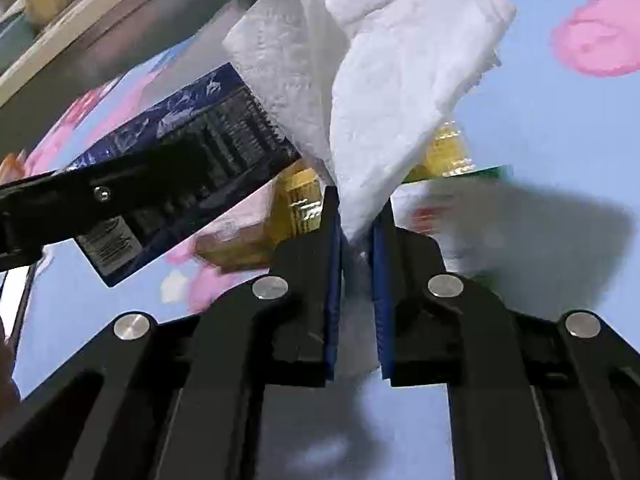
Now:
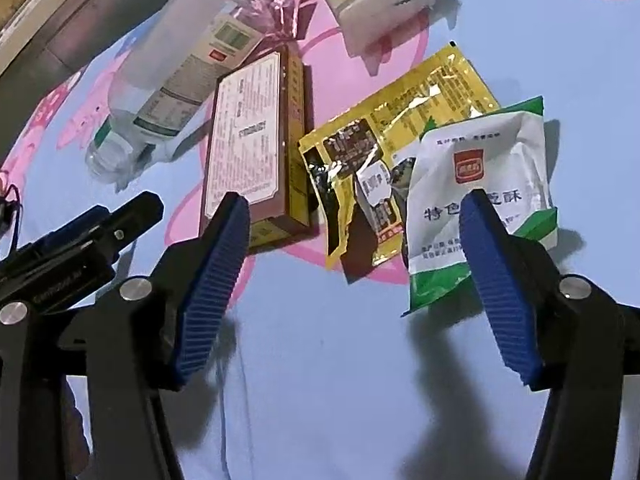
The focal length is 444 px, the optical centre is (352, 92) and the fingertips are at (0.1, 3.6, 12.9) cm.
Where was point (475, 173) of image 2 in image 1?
[432, 228]
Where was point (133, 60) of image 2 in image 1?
[164, 78]
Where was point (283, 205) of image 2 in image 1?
[263, 232]
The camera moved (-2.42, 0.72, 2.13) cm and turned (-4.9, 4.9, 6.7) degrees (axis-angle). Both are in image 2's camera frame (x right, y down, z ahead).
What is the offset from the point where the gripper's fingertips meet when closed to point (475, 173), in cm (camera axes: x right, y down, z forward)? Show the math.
In image 1: (432, 228)
Lens distortion: small
Without the rotation = (432, 228) rotated by (4.9, -4.9, -6.7) degrees = (405, 178)
Disparity in x = 405 − 475 = -70 px
Pixels from centre = 405 − 352 = 53 px
Depth = (focal length × move right − pixels from centre × move ahead) ÷ disparity = (444 × (-2.42) − 53 × 2.13) ÷ (-70) = (-1074.48 − 112.89) ÷ (-70) = -1187.37 ÷ (-70) = 17.0 cm
Right of the camera ≈ 4.9 cm
Down from the camera ≈ 3.2 cm
From the fingertips = (right, down, depth) − fingertips = (4.9, 3.2, 17.0) − (0.1, 3.6, 12.9) = (4.8, -0.4, 4.1) cm
Would the fingertips close on that exact spot? no
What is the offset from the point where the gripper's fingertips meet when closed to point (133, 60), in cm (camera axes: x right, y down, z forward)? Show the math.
In image 1: (164, 78)
Lens distortion: too large to triangulate
Depth by eye ≈ 29.8 cm
Right of the camera ≈ -16.2 cm
Down from the camera ≈ -2.4 cm
From the fingertips = (right, down, depth) − fingertips = (-16.2, -2.4, 29.8) − (0.1, 3.6, 12.9) = (-16.3, -6.0, 16.9) cm
Would the fingertips close on that exact spot? no
